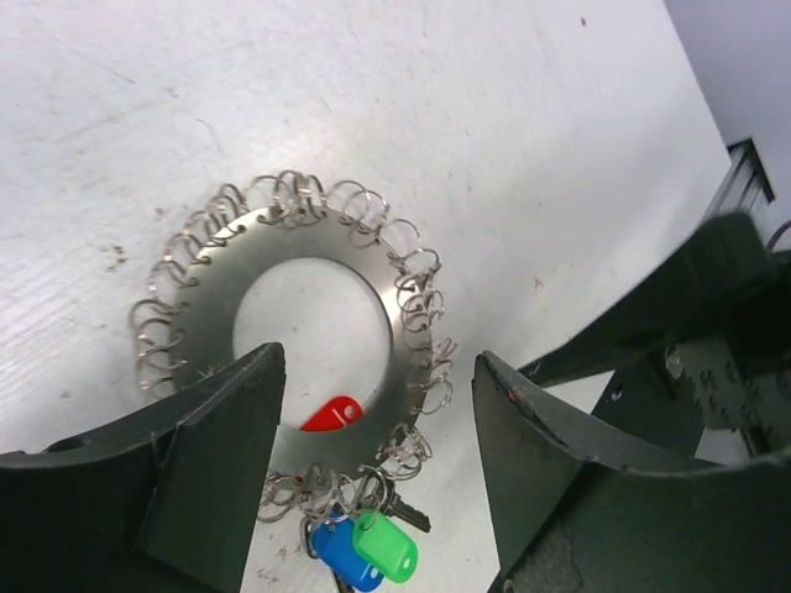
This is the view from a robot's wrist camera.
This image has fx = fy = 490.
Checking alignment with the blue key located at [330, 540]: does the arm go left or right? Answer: left
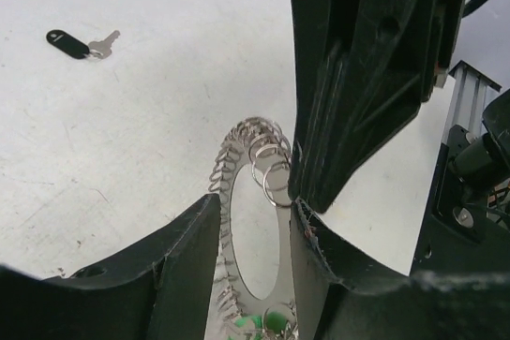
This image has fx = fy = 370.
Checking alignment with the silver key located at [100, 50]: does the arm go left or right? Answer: left
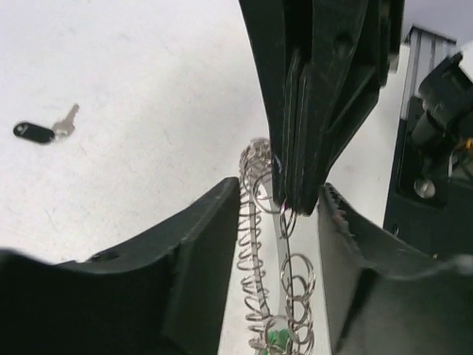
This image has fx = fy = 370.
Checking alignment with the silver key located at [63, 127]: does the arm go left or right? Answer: left
